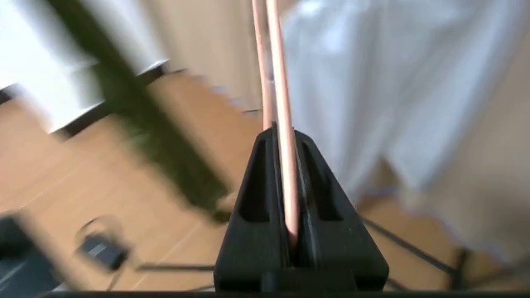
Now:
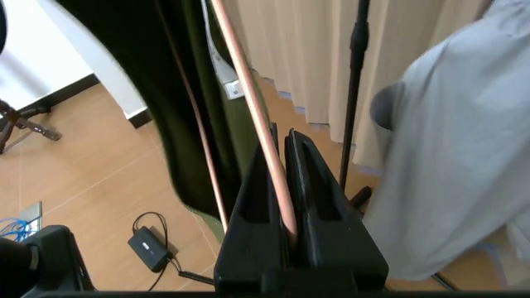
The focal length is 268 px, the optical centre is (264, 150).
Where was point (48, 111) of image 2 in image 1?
out of view
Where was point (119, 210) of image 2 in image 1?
[63, 222]
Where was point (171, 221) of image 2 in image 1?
[123, 220]
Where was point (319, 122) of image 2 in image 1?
[253, 109]
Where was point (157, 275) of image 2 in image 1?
[114, 274]
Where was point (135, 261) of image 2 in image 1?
[88, 267]
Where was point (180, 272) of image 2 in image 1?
[138, 267]
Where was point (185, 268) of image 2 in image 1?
[145, 260]
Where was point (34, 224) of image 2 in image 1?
out of view
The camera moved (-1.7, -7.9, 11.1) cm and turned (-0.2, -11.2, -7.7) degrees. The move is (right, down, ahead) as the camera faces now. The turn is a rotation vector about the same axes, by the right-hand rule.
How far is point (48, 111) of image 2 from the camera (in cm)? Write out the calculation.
Match in image 1: out of view, so can't triangulate
Estimated depth ~ 210.5 cm
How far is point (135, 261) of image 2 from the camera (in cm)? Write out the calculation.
Match in image 1: (88, 267)
Lens distortion: small
Corrected for the turn = (88, 267) rotated by (0.2, 11.2, 7.7) degrees = (143, 235)
Shift in y = 235 - 261 = -26 px
Pixels from centre = 235 - 150 = 85 px
Depth = (focal length * move down - pixels from centre * move ahead) / shift = (268 * (-7.9) - 85 * 11.1) / (-26) = (-2117.2 - 943.5) / (-26) = -3060.7 / (-26) = 117.7 cm
